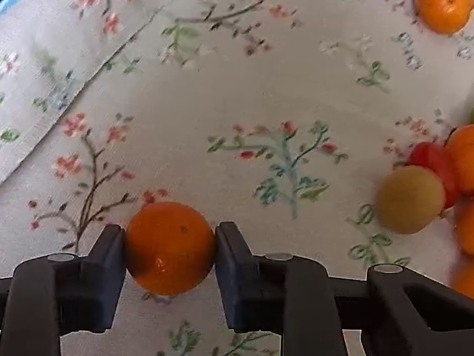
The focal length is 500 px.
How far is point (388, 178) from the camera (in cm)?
19.1
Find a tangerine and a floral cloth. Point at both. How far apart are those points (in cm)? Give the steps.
Tangerine: pixel (167, 237), depth ≈ 13.8 cm
Floral cloth: pixel (224, 52), depth ≈ 23.3 cm
Offset in the image plane ≈ 6.8 cm
Depth offset = 23.3 - 13.8 = 9.5 cm
Straight-line distance = sqrt(offset in the image plane^2 + depth offset^2) = sqrt(6.8^2 + 9.5^2) = 11.7 cm
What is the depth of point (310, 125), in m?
0.215
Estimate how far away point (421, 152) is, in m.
0.200
